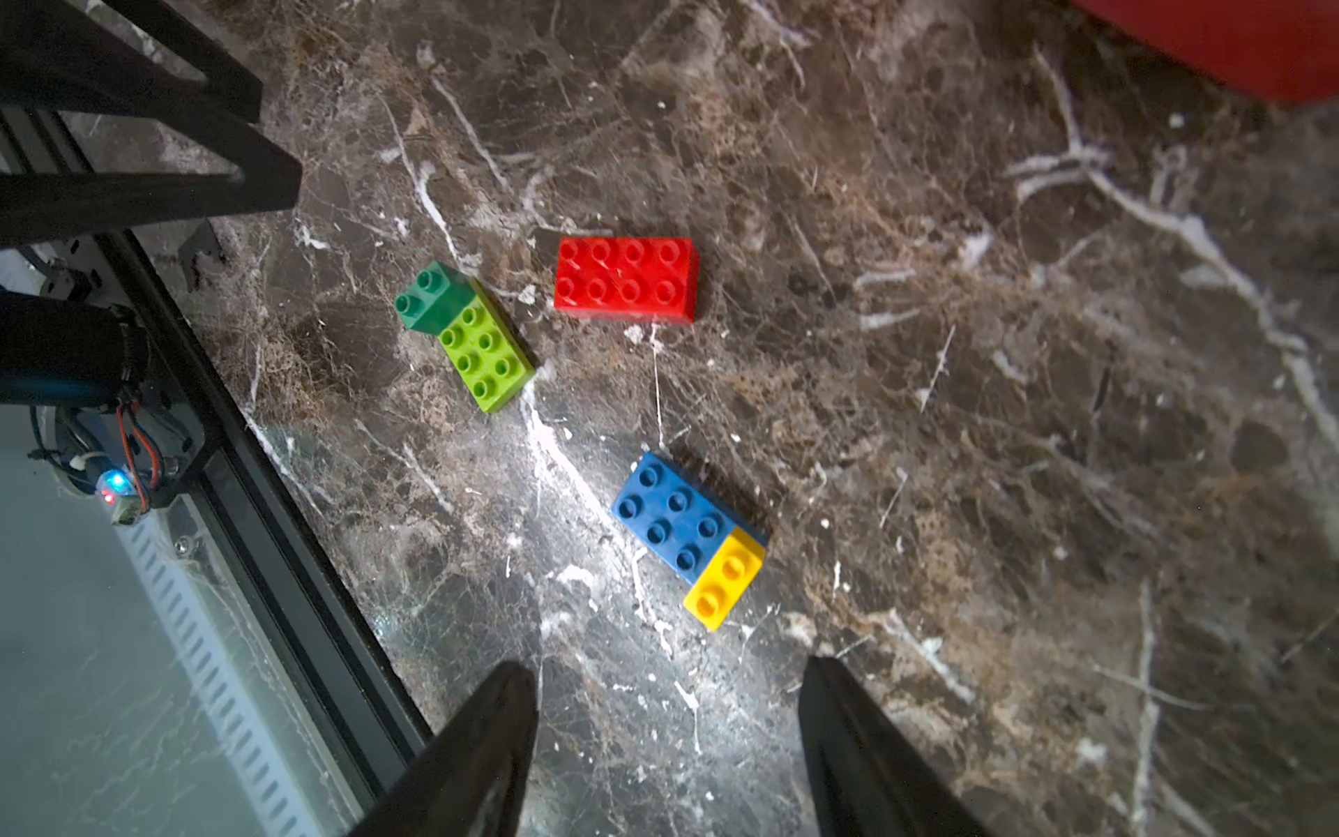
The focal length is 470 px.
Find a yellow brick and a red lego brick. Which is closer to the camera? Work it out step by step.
Yellow brick: pixel (736, 562), depth ≈ 17.4 cm
Red lego brick: pixel (621, 277), depth ≈ 21.2 cm
Comparison: 17.4 < 21.2
Closer: yellow brick
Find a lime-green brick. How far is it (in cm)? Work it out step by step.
Position in the image: (481, 347)
Edges: (452, 364), (509, 329)
Apparent size = √((509 - 452)² + (364 - 329)²) = 67 px
Actual size ≈ 3.4 cm
Depth = focal length × actual size / apparent size = 470 × 3.4 / 67 = 23.9 cm
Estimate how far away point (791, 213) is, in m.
0.211
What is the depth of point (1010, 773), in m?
0.182
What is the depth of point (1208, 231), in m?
0.171
